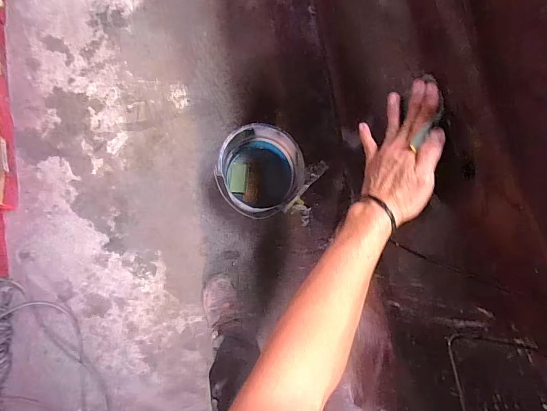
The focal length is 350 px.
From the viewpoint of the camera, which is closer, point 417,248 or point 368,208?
point 368,208

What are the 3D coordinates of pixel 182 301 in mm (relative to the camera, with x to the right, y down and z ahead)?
(-297, 315, 1161)

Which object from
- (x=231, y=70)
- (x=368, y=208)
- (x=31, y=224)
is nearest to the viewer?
(x=368, y=208)

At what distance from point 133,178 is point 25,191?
12.31 inches

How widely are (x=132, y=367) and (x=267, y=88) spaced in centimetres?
103.2

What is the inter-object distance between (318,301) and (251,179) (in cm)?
85.2

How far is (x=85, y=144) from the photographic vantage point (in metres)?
1.136

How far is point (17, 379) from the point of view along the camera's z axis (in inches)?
40.17

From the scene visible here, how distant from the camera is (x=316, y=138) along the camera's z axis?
1297 millimetres

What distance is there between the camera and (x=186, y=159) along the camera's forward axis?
1.203m

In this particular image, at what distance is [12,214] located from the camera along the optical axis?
1.043 metres

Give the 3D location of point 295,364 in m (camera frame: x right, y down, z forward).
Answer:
(0.019, 0.140, 0.313)

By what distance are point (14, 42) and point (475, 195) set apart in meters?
1.296

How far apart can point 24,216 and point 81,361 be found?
47.3 centimetres

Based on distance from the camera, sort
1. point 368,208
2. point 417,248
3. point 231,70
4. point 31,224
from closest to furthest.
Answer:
point 368,208 < point 417,248 < point 31,224 < point 231,70

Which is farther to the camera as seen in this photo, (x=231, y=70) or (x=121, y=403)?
(x=231, y=70)

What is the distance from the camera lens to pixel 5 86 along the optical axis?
3.443 feet

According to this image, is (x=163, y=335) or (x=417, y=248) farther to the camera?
(x=163, y=335)

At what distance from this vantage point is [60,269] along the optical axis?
1.097 m

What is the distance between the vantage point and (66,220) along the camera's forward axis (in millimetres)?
1108

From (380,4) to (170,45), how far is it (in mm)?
806

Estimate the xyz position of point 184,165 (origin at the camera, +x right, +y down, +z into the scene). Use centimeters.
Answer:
(-30.2, -13.4, 119.9)

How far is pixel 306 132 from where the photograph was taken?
1.298m
